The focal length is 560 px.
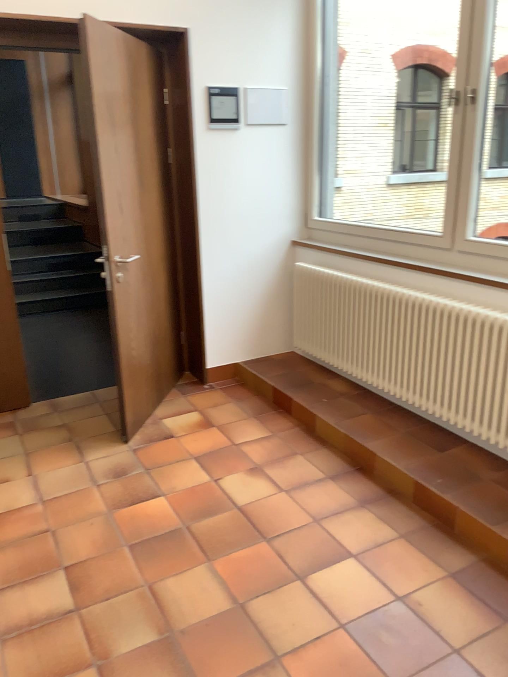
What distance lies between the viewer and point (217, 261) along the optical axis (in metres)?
3.69

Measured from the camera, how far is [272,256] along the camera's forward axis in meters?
3.90

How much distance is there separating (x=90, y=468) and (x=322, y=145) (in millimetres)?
2558

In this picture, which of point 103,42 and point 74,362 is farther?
point 74,362

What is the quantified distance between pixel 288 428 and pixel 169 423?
0.70 m

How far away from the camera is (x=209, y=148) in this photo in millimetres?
3457

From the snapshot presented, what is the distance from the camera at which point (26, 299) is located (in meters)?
3.66

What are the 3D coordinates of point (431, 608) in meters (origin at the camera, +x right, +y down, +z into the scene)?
(0.61, 0.95, 1.91)

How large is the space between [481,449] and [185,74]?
267 centimetres

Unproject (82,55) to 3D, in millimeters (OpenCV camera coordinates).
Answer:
(-866, -1396, 2836)

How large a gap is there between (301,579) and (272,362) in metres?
2.00

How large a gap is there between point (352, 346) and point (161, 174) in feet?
5.48

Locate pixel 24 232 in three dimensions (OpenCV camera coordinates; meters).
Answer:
(-1.43, -0.61, 3.50)

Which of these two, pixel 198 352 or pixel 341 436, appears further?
pixel 198 352

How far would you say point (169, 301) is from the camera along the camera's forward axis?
384cm

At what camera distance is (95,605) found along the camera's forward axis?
1952 millimetres

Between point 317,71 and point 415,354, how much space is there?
2040mm

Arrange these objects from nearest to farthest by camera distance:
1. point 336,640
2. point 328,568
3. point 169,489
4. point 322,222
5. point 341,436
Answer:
point 336,640 < point 328,568 < point 169,489 < point 341,436 < point 322,222

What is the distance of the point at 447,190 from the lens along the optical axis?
9.10ft

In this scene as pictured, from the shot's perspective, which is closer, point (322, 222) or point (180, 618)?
point (180, 618)

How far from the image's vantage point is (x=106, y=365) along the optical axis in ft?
13.3

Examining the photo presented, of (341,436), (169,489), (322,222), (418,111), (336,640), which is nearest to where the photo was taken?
(336,640)

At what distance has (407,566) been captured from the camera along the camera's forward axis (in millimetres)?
2117
